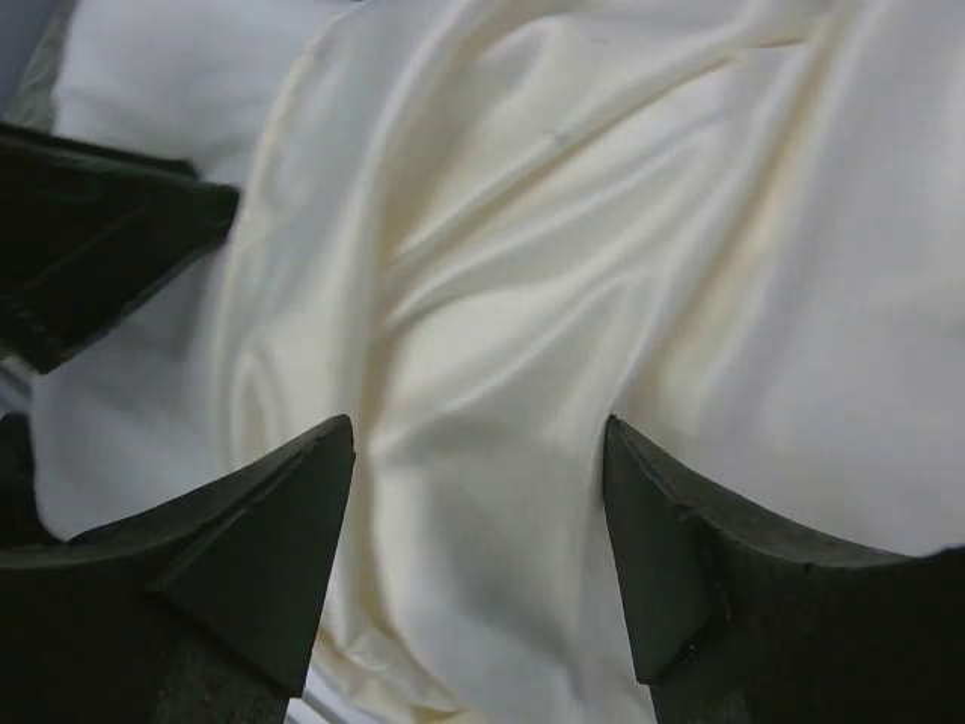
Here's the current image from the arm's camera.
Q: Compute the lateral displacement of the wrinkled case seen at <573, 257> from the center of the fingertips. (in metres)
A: 0.027 m right, approximately.
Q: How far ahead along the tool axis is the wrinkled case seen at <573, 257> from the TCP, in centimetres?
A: Estimated 4.6 cm.
